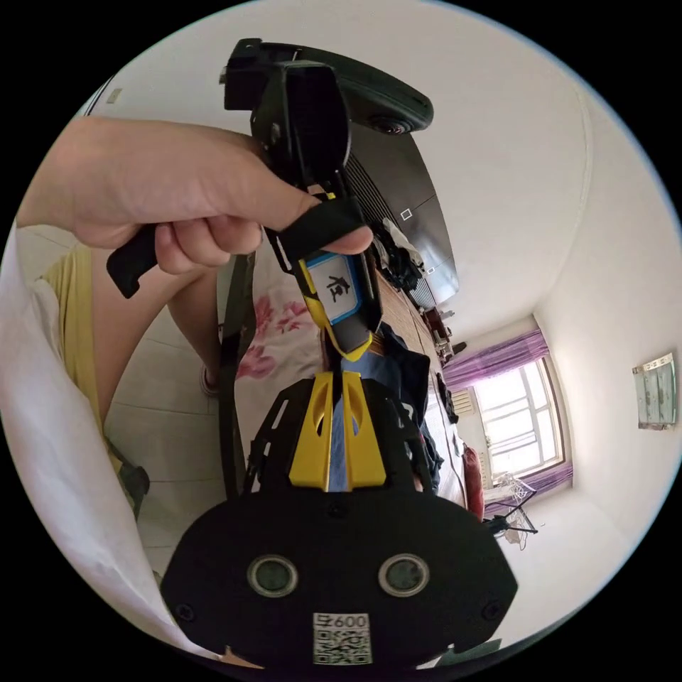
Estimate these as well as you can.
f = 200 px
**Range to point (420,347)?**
161.4 centimetres

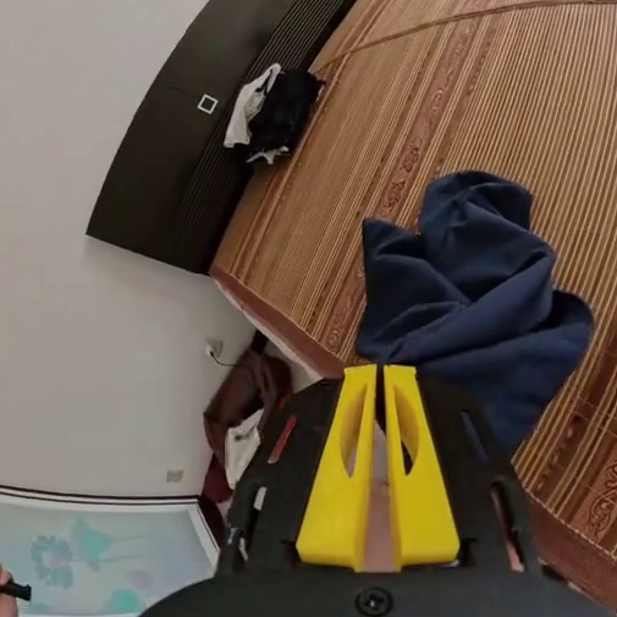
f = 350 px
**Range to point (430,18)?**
102.3 centimetres

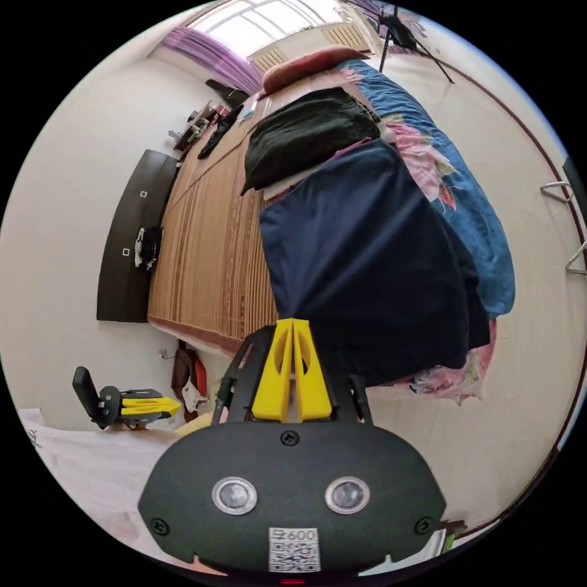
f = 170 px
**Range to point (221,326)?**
62.2 centimetres

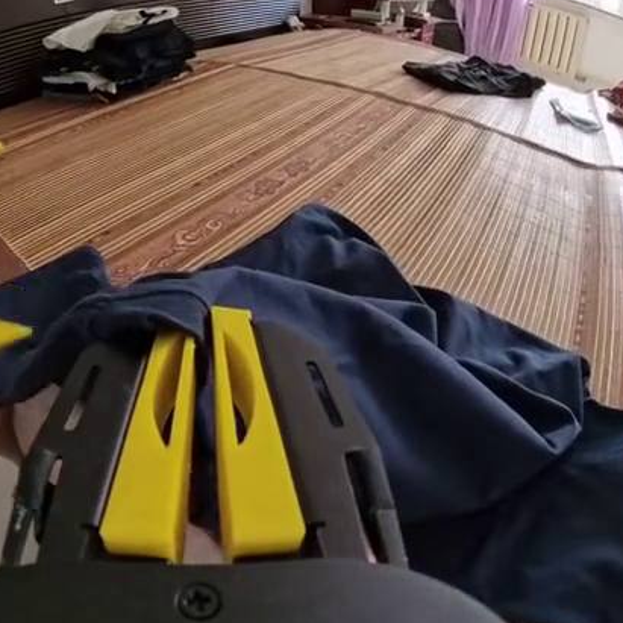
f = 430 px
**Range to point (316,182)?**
93.7 centimetres

